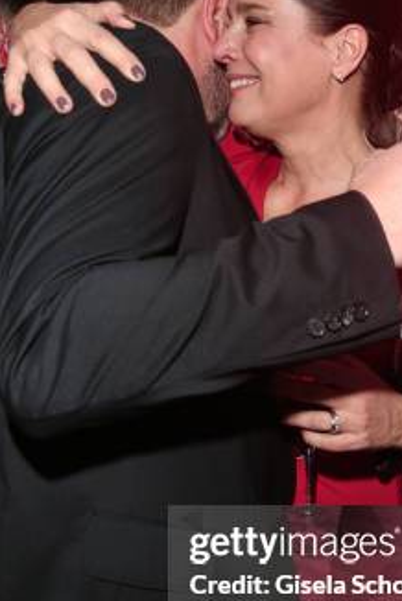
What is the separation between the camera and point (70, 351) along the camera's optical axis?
77 centimetres

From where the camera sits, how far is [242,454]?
1048mm

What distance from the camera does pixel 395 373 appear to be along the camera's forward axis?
1.49m

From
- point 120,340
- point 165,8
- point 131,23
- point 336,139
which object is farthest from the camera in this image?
point 336,139

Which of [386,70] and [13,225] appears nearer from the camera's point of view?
[13,225]

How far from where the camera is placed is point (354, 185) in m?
0.86

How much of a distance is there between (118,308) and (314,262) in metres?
0.18

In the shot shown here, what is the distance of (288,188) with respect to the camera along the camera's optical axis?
5.98 feet

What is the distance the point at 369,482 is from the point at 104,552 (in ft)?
2.29

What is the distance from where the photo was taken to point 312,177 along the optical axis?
5.78 feet

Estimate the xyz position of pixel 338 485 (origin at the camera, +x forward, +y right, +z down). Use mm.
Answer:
(1538, 239, 323)

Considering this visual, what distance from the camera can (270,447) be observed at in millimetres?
1103

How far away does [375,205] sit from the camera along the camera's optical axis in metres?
0.83

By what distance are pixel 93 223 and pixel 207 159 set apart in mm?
209

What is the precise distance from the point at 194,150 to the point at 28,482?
1.30 feet

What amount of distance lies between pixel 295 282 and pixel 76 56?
12.2 inches

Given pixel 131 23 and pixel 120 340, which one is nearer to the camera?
pixel 120 340

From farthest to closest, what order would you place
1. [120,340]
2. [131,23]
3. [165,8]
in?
[165,8] > [131,23] > [120,340]

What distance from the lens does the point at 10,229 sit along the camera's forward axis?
83cm

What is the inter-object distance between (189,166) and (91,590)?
474mm

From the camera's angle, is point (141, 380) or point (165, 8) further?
point (165, 8)

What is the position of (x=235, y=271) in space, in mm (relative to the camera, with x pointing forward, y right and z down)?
(789, 30, -25)

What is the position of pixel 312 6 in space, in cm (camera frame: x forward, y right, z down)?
(168, 20, -53)
